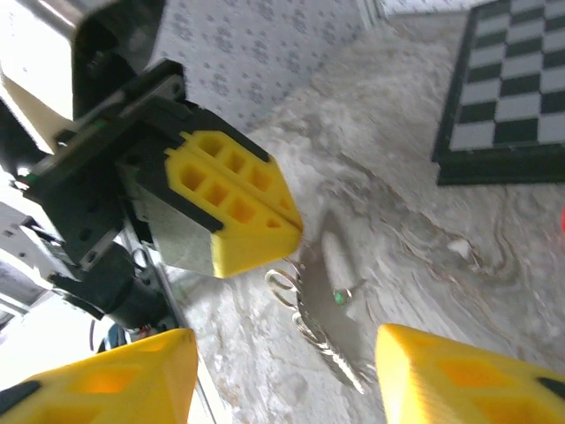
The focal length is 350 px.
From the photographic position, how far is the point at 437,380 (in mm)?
64

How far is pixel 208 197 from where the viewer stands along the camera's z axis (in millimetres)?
136

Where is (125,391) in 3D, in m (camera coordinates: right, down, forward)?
(-0.029, 0.032, 0.062)

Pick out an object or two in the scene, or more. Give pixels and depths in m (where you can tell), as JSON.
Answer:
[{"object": "tiny key", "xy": [337, 298], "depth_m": 0.377}, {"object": "keyring", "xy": [320, 341]}]

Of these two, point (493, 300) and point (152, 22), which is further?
point (493, 300)

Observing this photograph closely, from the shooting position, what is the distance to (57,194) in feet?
0.383

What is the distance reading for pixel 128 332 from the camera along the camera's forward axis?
487 millimetres

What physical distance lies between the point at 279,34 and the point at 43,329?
0.752m

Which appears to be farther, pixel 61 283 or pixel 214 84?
pixel 214 84

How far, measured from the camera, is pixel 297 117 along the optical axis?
0.681m

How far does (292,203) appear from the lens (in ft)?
0.494

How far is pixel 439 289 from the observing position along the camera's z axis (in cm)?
33.1

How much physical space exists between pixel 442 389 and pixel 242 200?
98mm

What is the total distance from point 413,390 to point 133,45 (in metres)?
0.124

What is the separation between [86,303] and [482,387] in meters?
0.445

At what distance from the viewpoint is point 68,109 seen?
100 mm

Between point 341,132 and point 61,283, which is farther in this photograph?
point 341,132

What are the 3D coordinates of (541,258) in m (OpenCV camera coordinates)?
(0.230, 0.041, 0.304)
